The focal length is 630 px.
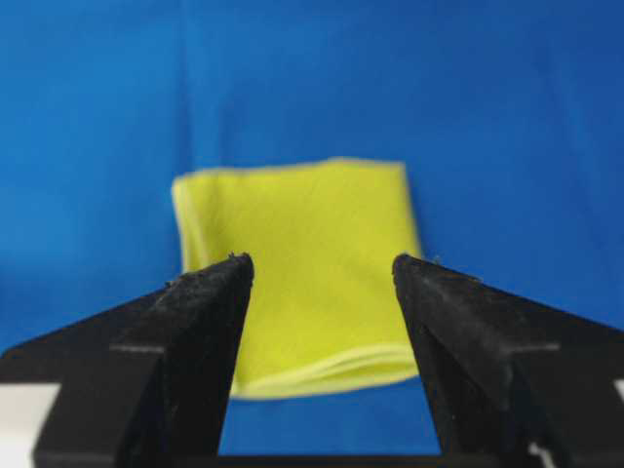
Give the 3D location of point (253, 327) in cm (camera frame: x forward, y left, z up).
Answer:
(39.5, 3.4, -5.2)

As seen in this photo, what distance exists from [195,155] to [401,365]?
202 mm

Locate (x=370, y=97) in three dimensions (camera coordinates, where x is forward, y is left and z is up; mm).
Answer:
(476, -47, 109)

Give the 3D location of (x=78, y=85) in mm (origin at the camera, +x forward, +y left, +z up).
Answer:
(469, 170, 117)

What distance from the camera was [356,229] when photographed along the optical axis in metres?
0.423

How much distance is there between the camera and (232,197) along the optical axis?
0.429m

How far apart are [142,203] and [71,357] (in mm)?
363

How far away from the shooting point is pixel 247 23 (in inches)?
19.69

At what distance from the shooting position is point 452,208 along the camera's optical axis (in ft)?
1.451

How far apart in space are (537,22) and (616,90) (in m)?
0.083

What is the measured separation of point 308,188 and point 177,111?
11.5 centimetres

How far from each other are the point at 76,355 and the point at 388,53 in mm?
454

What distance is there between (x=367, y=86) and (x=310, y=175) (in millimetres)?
92

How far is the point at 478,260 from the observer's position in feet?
1.398

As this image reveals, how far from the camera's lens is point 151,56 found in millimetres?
483

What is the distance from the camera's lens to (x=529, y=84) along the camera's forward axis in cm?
49.0

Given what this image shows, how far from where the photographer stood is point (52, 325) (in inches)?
15.47

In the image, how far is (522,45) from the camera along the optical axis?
19.87 inches
